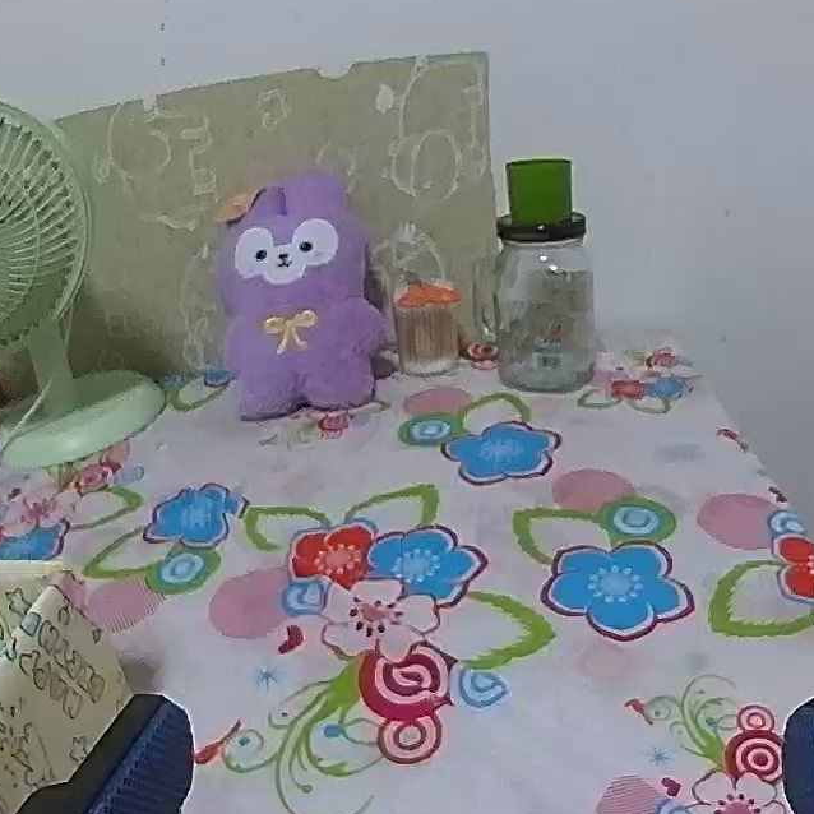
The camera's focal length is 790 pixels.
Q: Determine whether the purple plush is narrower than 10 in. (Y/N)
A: Y
